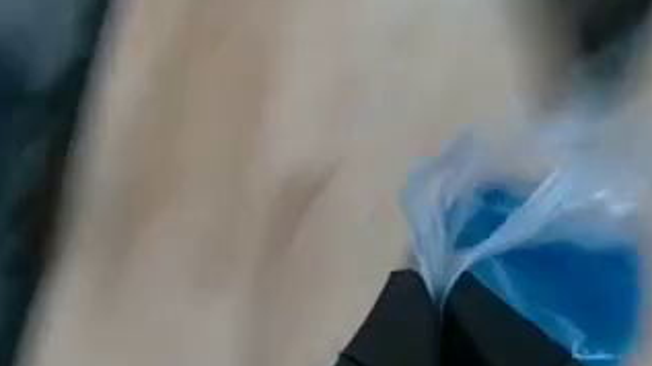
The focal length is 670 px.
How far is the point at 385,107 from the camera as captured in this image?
0.380 meters

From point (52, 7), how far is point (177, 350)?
0.220m

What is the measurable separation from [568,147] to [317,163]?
143 mm

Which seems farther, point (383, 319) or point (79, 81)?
point (79, 81)

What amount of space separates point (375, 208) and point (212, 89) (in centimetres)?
11.5

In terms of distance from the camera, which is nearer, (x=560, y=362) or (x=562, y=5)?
(x=560, y=362)

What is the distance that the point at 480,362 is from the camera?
0.076m

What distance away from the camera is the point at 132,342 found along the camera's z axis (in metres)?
0.326

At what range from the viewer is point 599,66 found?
15.8 cm

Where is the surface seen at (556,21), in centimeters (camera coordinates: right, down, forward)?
(5.6, -3.9, 15.8)

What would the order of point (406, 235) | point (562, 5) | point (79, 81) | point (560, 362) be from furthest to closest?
1. point (79, 81)
2. point (406, 235)
3. point (562, 5)
4. point (560, 362)

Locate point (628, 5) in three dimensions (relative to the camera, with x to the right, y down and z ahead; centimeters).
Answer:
(7.1, -4.2, 15.2)

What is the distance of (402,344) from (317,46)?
33.6cm

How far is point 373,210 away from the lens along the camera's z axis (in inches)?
13.98

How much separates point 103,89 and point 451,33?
0.669ft

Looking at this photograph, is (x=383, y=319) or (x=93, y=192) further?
(x=93, y=192)

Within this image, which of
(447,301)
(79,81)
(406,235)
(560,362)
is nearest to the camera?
(560,362)

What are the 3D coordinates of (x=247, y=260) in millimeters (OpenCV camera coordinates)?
(-39, 39, 343)

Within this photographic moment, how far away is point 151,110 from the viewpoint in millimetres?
377

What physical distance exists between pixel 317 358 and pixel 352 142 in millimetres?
119

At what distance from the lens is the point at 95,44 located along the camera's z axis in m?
0.394

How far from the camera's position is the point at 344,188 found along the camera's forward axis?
14.17 inches

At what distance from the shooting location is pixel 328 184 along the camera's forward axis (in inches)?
14.21
